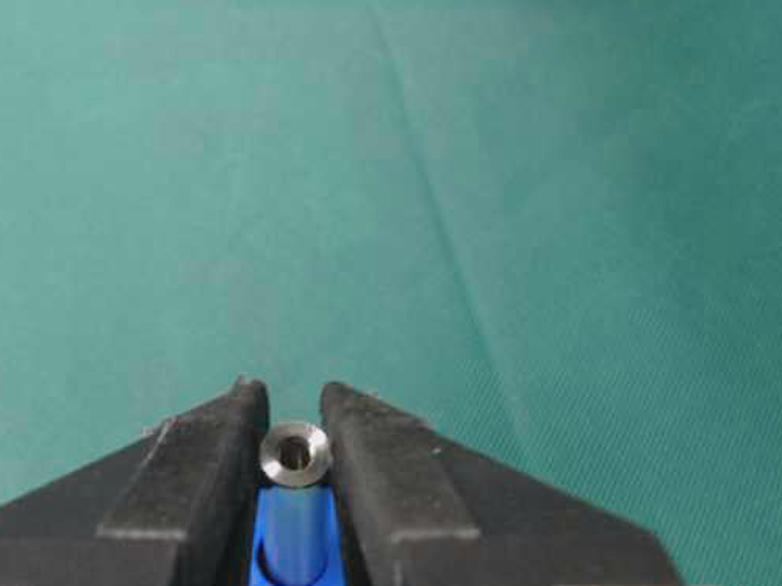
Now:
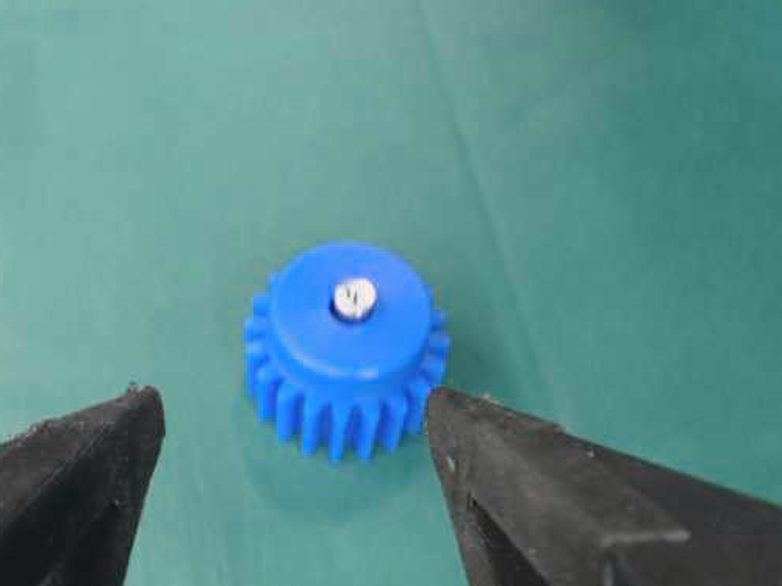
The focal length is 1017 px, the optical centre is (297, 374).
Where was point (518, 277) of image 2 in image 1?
[530, 440]
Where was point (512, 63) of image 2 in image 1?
[507, 116]
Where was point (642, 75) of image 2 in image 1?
[680, 133]
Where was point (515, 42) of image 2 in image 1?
[510, 87]
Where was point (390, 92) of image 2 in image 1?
[344, 161]
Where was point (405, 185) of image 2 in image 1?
[368, 300]
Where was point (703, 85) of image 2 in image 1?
[760, 146]
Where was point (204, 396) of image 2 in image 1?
out of view
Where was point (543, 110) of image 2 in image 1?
[552, 184]
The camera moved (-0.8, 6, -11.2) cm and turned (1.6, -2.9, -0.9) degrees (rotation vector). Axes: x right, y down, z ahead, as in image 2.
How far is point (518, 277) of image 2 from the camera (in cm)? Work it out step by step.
Same point in image 1: (530, 440)
Lens distortion: small
Without the rotation = (530, 440) rotated by (-1.6, 2.9, 0.9) degrees = (584, 474)
Disparity in y = 474 - 277 = 197 px
Pixels from centre = 474 - 374 = 100 px
Depth = (focal length × move down - pixels from centre × move ahead) / disparity = (1017 × 6 - 100 × (-11.2)) / 197 = (6102 - (-1120)) / 197 = 7222 / 197 = 36.7 cm
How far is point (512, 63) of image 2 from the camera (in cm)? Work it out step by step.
Same point in image 1: (507, 116)
Lens distortion: small
Without the rotation = (507, 116) rotated by (-1.6, 2.9, 0.9) degrees = (564, 147)
Disparity in y = 147 - 63 = 84 px
Pixels from centre = 147 - 374 = -227 px
Depth = (focal length × move down - pixels from centre × move ahead) / disparity = (1017 × 6 - (-227) × (-11.2)) / 84 = (6102 - 2542.4) / 84 = 3559.6 / 84 = 42.4 cm
